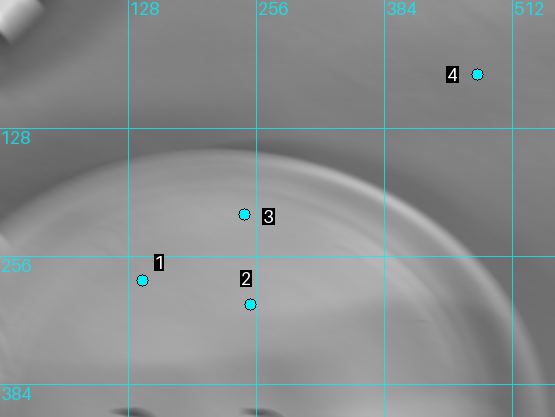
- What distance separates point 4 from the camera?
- 19 cm.
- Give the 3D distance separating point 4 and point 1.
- 12 cm.
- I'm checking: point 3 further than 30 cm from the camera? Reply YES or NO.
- NO.
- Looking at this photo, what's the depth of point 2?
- 19 cm.
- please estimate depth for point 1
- 19 cm.
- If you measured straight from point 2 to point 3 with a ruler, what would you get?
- 3 cm.
